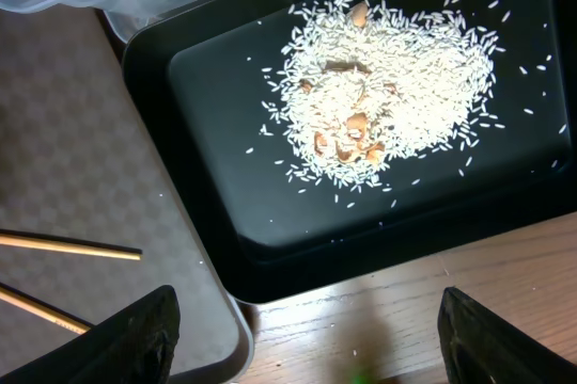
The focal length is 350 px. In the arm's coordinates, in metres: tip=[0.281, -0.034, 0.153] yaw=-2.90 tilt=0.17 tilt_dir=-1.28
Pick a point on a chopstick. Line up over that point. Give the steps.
Chopstick: pixel (28, 243)
Going straight down, the gripper lands at: (307, 180)
Gap right in the picture ≈ -0.225 m
Gap up in the picture ≈ -0.055 m
Picture right, in the arm's axes = (cos(yaw), sin(yaw)) = (cos(-2.90), sin(-2.90)) = (-0.971, -0.239)
Picture up, in the arm's axes = (-sin(yaw), cos(yaw)) = (0.239, -0.971)
Move = gap right × picture right + gap up × picture up = -0.225 × (-0.971, -0.239) + (-0.055) × (0.239, -0.971) = (0.205, 0.107) m
Goal = tip + move = (0.281, -0.034) + (0.205, 0.107) = (0.486, 0.073) m
Length of the move = √(0.205² + 0.107²) = 0.231 m
Lined up to begin with (within 0.02 m)? 0.231 ≥ 0.02, so no
